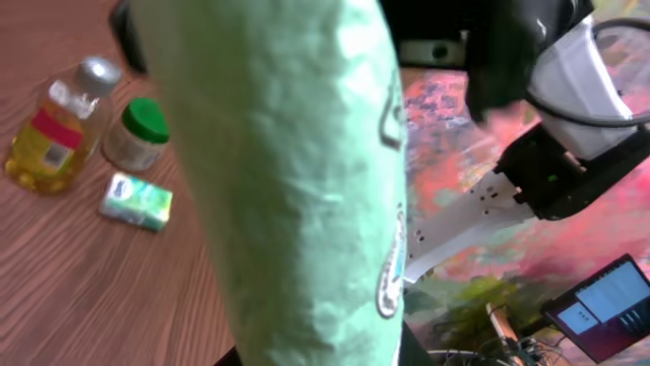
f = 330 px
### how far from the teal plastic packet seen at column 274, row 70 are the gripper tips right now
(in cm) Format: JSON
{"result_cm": 6.8}

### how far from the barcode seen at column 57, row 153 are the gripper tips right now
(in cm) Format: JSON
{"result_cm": 35.5}

